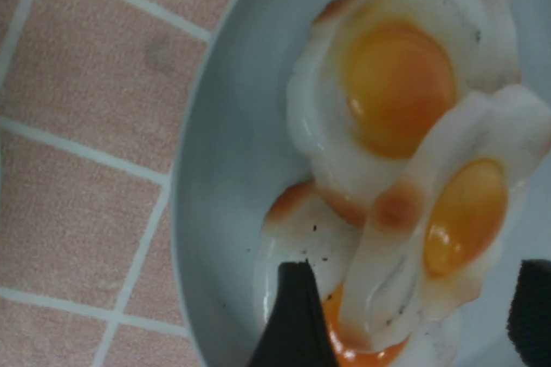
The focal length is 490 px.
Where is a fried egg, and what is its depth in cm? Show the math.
Pixel: (413, 41)
Edge pixels: (334, 0), (441, 116)
Size in pixels = √((441 − 334)² + (116 − 0)²) = 158 px
True size ≈ 4.6 cm
Depth = focal length × true size / size in pixels = 490 × 4.6 / 158 = 14.3 cm
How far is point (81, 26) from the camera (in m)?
0.13
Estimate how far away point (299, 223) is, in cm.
15.1
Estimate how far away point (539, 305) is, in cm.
9.8
